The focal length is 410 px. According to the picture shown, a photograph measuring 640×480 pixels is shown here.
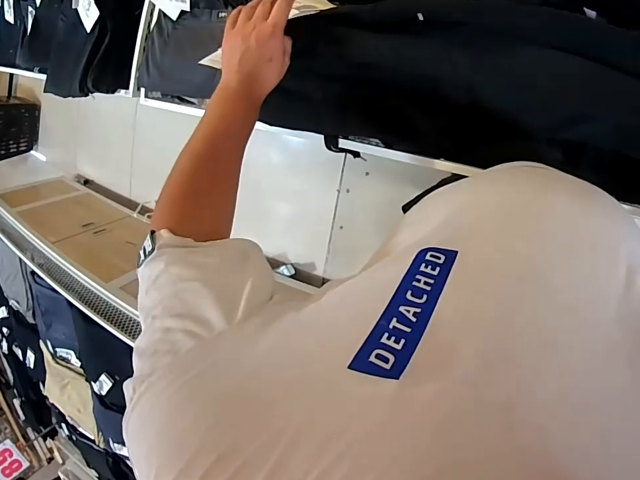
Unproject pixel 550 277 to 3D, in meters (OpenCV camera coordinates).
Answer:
(0.175, 0.034, 0.280)

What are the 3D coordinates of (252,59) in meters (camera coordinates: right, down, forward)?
(-0.092, -0.219, 0.471)

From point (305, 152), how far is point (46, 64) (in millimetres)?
1047

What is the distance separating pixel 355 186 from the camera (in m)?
1.527

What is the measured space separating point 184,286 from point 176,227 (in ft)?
0.285

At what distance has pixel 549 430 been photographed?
18.3 cm

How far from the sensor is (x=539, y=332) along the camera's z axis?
0.798 ft

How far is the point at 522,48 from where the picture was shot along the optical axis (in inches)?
18.61

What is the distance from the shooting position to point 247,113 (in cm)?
49.1

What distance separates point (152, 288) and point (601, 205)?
1.538 ft

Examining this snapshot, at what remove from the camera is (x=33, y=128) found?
7.088 feet

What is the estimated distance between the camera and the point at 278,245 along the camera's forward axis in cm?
177.8

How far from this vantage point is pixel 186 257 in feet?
1.248

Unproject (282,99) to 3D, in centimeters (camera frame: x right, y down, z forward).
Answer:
(-6.4, -21.8, 61.7)

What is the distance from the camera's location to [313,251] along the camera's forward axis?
1.656m
